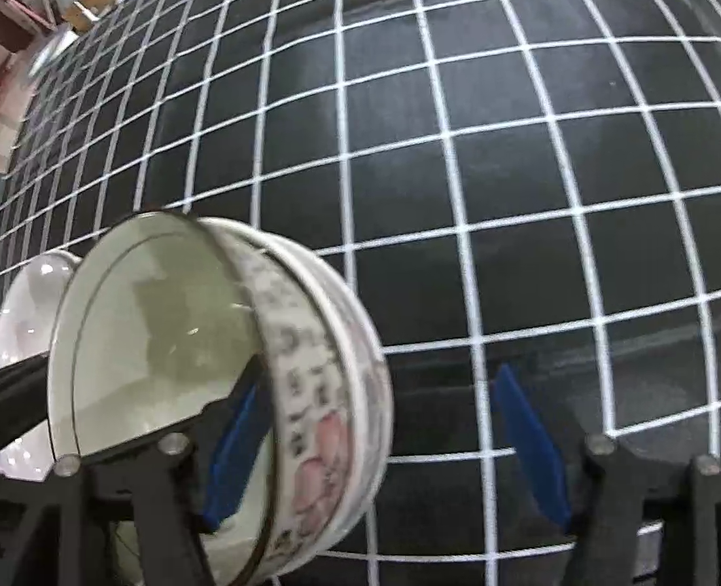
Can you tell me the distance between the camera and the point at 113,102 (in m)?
0.27

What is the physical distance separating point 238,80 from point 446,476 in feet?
0.80

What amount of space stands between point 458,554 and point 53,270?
0.26 m

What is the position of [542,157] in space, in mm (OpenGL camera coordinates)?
(76, 56, -149)

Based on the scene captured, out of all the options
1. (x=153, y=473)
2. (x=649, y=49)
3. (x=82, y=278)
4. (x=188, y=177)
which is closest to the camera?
(x=153, y=473)

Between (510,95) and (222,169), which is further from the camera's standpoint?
(222,169)

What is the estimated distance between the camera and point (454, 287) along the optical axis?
0.15 meters

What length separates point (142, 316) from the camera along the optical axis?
0.13 metres

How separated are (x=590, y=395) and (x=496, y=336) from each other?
0.04 metres

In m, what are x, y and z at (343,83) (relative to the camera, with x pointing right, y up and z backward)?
(-0.010, 0.109, -0.189)

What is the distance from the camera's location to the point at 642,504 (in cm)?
5.2

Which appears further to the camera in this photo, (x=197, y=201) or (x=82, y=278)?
(x=197, y=201)

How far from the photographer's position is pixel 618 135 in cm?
13.8

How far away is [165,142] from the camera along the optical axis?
0.23 m

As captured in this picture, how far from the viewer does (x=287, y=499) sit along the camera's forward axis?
0.07 metres

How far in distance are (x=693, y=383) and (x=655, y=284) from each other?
44 mm

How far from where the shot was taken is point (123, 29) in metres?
0.30

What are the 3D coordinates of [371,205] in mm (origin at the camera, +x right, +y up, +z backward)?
(5, 38, -171)

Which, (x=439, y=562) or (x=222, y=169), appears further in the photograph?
(x=222, y=169)

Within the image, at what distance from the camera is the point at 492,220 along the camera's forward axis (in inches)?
6.01

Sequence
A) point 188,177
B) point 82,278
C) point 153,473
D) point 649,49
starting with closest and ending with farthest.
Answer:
1. point 153,473
2. point 82,278
3. point 649,49
4. point 188,177

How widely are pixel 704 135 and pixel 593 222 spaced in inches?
3.15

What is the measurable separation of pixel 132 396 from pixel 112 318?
0.03 m
